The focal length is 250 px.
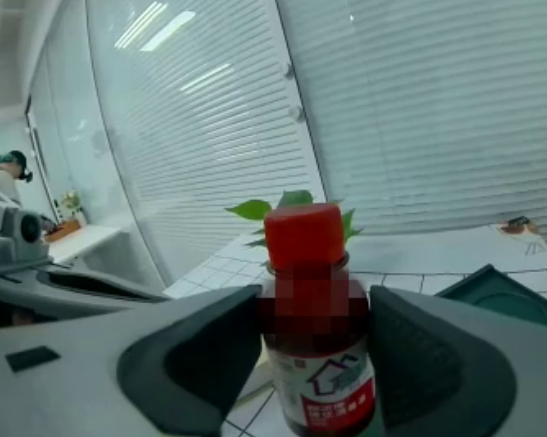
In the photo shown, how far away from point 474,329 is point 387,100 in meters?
0.514

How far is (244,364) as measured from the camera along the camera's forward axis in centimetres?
9.4

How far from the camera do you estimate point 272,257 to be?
0.097 meters

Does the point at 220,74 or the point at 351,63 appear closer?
the point at 351,63

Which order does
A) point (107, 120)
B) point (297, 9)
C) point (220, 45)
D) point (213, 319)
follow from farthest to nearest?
point (107, 120), point (220, 45), point (297, 9), point (213, 319)

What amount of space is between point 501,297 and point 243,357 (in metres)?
0.283

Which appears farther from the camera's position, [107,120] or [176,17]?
[107,120]

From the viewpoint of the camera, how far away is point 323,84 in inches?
19.54

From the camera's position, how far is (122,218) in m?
1.362

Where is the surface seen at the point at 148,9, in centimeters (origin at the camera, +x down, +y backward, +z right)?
(-71.0, -65.6, -48.6)

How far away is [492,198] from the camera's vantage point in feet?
1.332

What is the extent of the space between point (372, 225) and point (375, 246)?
0.088 meters

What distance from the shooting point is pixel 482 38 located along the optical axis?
28.0 cm

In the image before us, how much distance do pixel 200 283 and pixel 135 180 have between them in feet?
2.498

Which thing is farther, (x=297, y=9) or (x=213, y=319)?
(x=297, y=9)

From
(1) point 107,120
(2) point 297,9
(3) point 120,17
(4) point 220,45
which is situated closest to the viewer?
(2) point 297,9

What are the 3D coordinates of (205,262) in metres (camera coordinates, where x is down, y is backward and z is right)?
(0.128, -0.719, -0.194)

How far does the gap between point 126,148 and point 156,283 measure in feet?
2.686

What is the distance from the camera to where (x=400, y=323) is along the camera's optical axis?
2.88 inches

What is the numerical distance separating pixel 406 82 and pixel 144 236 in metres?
1.363

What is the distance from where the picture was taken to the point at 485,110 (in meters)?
0.340

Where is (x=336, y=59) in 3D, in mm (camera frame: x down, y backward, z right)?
(-346, -455, 131)

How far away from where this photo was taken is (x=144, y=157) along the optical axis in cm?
99.4
